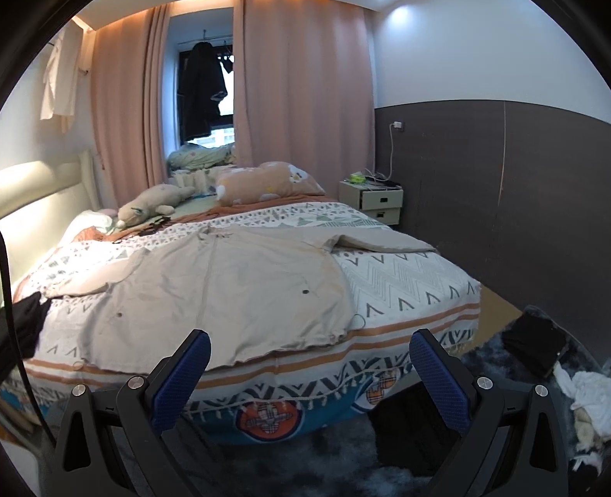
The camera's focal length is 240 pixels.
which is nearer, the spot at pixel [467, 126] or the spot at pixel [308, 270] The spot at pixel [308, 270]
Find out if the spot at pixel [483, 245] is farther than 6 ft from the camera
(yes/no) No
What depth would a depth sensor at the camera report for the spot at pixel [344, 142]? Approximately 6.4 ft
